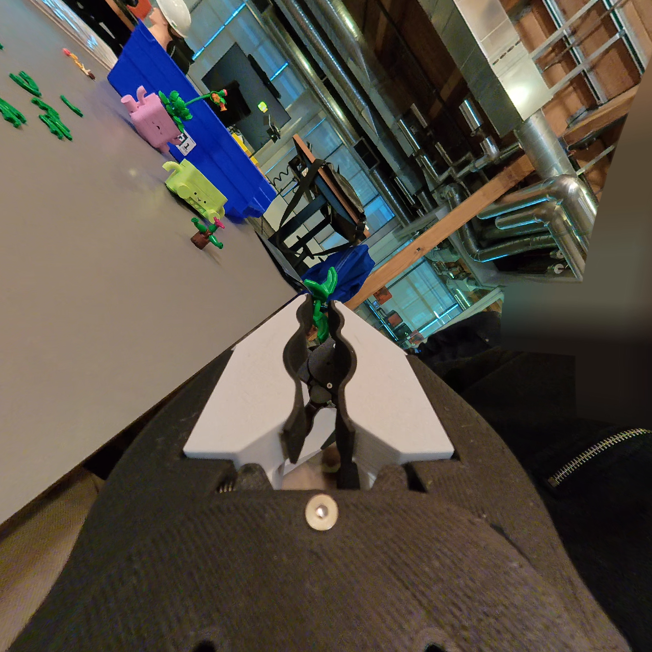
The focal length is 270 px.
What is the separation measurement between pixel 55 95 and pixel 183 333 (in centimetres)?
27.7

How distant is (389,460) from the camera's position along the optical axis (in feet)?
0.214

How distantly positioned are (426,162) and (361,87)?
1.937m

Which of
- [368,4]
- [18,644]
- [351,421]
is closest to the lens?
[18,644]

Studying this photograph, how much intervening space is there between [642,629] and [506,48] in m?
3.167

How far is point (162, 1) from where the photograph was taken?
202.4 centimetres

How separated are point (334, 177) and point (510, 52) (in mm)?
1800

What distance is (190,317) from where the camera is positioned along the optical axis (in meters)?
0.206

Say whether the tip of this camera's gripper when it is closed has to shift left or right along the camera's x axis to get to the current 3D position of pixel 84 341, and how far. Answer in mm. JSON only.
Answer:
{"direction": "left", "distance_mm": 109}

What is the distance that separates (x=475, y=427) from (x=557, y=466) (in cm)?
19.7

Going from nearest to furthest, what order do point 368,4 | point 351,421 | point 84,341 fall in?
1. point 351,421
2. point 84,341
3. point 368,4

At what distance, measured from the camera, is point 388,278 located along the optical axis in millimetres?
2955

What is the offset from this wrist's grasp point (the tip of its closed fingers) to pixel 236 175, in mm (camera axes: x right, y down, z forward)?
(-161, -258, 341)

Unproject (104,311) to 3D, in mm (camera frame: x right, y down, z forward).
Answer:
(-115, -8, 143)

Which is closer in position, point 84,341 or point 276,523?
point 276,523

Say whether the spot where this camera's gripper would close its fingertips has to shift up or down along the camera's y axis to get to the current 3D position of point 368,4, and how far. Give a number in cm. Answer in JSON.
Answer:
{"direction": "up", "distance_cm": 441.9}

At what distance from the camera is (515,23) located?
2414 millimetres

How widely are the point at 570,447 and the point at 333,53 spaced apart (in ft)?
20.904

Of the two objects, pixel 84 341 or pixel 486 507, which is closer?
pixel 486 507

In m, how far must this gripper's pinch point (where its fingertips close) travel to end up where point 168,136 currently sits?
0.443

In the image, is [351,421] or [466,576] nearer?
[466,576]

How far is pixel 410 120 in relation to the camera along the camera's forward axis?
4144 millimetres

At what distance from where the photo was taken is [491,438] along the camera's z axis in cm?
6.7

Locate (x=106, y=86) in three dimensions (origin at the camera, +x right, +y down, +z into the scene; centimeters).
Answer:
(-33.5, -36.5, 41.7)

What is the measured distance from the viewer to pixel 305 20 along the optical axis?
442.8cm

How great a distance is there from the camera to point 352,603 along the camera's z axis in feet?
0.132

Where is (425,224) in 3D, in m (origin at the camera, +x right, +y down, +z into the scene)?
(1.673, -1.701, 4.607)
